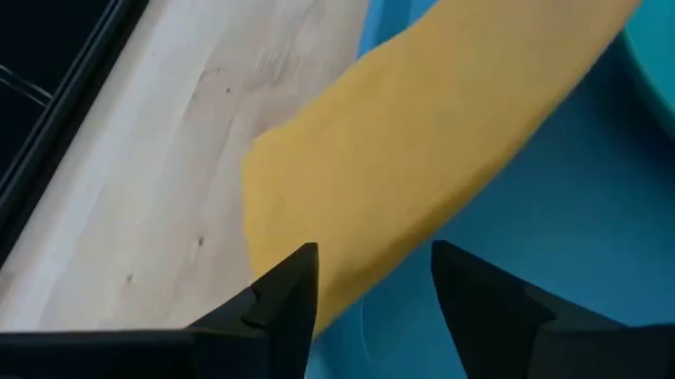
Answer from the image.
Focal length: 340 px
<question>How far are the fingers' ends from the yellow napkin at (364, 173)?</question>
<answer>About 3.7 centimeters.</answer>
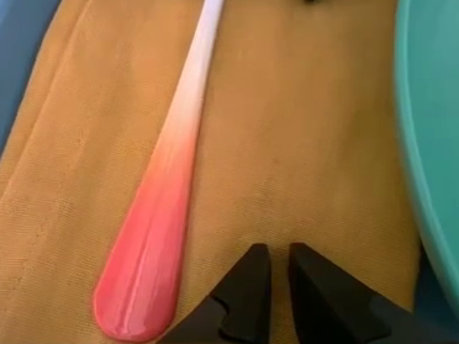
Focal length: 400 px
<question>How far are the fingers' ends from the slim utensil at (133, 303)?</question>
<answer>About 3.9 centimeters.</answer>
